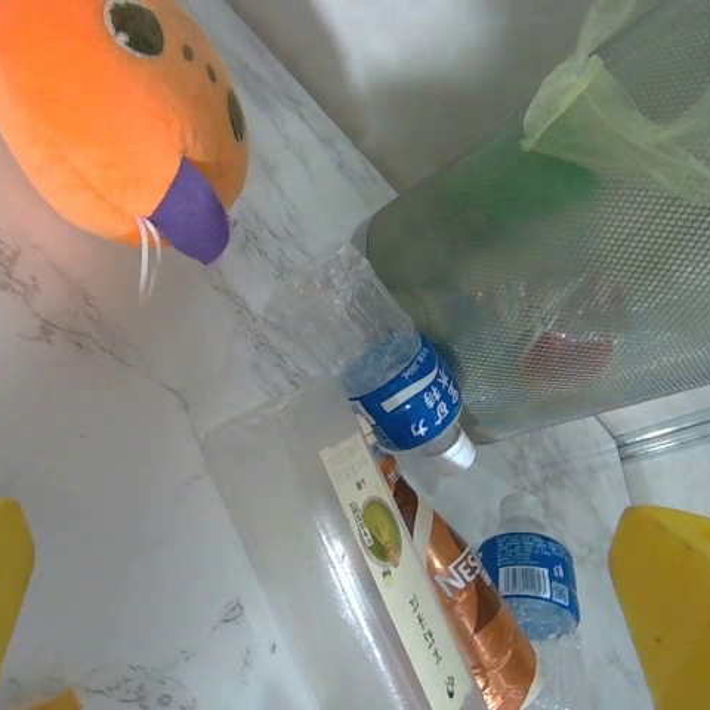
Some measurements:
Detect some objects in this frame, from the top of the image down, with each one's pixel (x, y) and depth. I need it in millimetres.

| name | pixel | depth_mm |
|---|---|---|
| plastic water bottle | [336, 311] | 312 |
| clear plastic container | [320, 527] | 234 |
| plastic water bottle | [533, 571] | 358 |
| brown Nescafe packet | [503, 663] | 278 |

